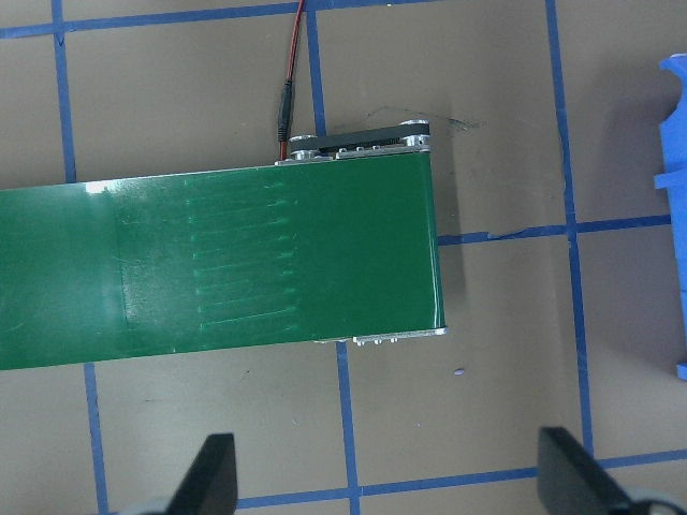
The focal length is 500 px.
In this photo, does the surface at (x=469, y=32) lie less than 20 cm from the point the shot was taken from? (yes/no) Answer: no
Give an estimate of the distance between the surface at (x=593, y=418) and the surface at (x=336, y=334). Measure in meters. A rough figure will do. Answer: ~0.28 m
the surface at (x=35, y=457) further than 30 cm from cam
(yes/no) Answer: yes
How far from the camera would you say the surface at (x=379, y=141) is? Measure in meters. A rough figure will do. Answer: Looks like 0.42 m.
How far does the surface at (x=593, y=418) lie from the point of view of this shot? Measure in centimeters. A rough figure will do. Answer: Close to 49 cm.
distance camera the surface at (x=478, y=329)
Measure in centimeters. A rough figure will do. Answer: Maybe 49 cm.
